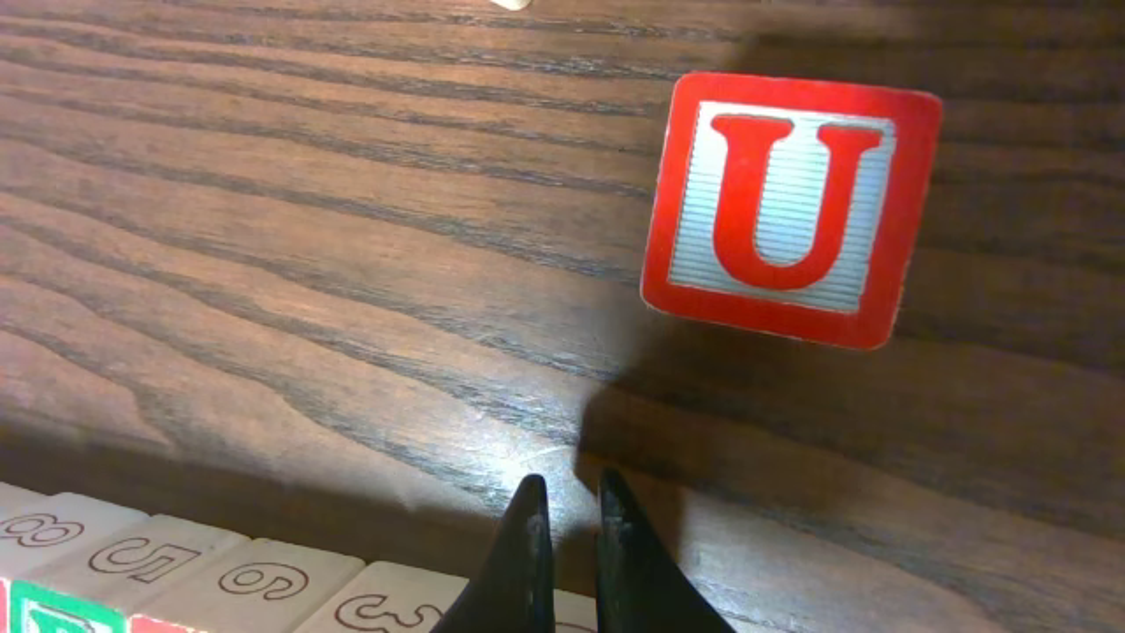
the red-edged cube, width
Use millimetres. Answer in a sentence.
I'd estimate 30 mm.
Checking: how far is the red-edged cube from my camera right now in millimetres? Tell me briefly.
Looks like 67 mm.
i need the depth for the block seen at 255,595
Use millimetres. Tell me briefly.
Looks like 109 mm.
